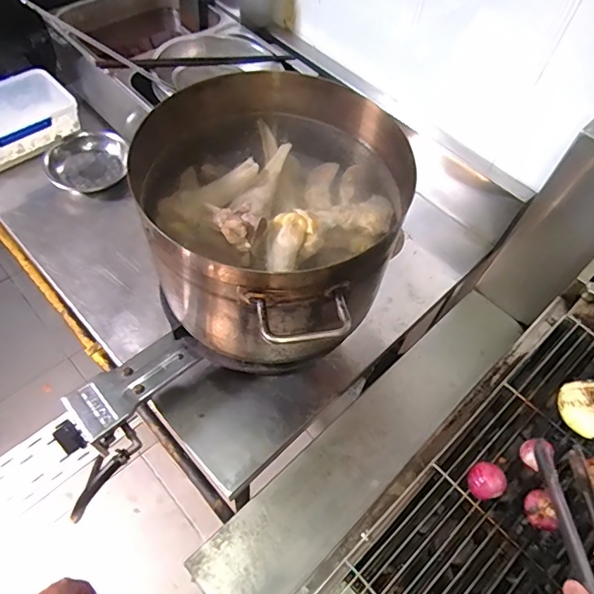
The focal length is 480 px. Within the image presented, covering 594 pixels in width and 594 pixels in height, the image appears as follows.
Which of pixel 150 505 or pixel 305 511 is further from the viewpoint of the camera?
pixel 150 505

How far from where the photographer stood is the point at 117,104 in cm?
116.4

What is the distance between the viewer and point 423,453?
0.639 meters

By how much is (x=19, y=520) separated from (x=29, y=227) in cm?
81.2

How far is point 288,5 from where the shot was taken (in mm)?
1097

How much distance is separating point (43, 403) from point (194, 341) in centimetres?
106.6

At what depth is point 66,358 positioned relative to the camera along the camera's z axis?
1.527 m

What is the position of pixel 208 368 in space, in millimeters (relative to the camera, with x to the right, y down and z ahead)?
(-149, 121, 810)

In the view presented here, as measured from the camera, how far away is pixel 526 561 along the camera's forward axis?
0.521m

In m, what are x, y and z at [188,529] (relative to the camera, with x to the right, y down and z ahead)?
(-0.289, 0.620, 1.283)

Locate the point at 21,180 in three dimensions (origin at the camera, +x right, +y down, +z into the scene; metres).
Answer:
(-0.588, -0.249, 1.026)

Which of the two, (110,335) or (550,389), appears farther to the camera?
(110,335)

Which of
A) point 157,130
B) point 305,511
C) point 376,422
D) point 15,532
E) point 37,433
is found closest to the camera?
point 157,130

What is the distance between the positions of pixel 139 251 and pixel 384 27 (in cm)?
65.4

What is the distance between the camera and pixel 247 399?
0.781 metres

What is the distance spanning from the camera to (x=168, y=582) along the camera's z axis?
3.944 ft

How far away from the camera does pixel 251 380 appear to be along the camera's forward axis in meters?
0.792

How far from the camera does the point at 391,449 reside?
2.808 feet

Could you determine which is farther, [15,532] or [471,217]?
[15,532]

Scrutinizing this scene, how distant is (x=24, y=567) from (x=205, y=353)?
995mm

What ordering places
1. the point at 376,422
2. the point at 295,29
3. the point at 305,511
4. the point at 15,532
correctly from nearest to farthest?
the point at 305,511, the point at 376,422, the point at 295,29, the point at 15,532

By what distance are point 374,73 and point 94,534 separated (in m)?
1.341

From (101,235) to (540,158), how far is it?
81.4cm
